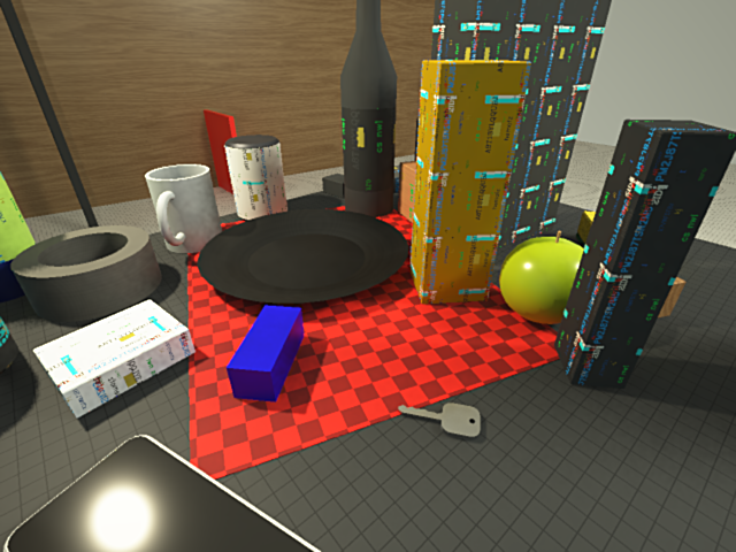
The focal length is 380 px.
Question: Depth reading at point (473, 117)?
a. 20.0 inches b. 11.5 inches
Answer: b. 11.5 inches

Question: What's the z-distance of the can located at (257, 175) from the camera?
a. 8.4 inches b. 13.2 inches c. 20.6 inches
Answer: c. 20.6 inches

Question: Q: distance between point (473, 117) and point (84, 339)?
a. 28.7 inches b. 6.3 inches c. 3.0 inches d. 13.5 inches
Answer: d. 13.5 inches

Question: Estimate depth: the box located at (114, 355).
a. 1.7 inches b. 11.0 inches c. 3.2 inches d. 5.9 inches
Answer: b. 11.0 inches

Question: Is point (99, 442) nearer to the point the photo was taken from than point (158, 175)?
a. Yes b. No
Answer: a. Yes

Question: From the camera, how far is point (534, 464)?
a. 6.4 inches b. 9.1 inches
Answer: b. 9.1 inches

